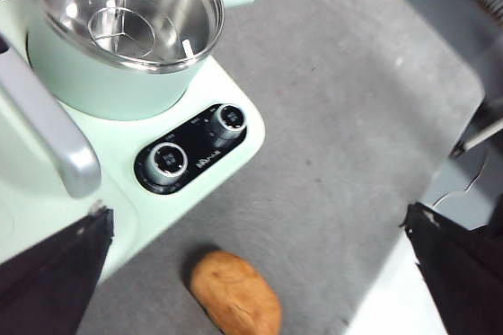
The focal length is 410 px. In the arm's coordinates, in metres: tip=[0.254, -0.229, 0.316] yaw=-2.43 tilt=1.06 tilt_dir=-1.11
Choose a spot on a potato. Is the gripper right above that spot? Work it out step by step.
Potato: pixel (241, 304)
Where the gripper would land: below the picture
Gap right in the picture ≈ 0.088 m
Gap up in the picture ≈ 0.036 m
Picture right, in the arm's axes = (cos(yaw), sin(yaw)) = (cos(-2.43), sin(-2.43)) = (-0.757, -0.653)
Picture up, in the arm's axes = (-sin(yaw), cos(yaw)) = (0.653, -0.757)
Move = gap right × picture right + gap up × picture up = 0.088 × (-0.757, -0.653) + 0.036 × (0.653, -0.757) = (-0.043, -0.085) m
Goal = tip + move = (0.254, -0.229) + (-0.043, -0.085) = (0.211, -0.314) m
Length of the move = √((-0.043)² + (-0.085)²) = 0.095 m
Lined up (within 0.02 m)? 0.095 ≥ 0.02, so no
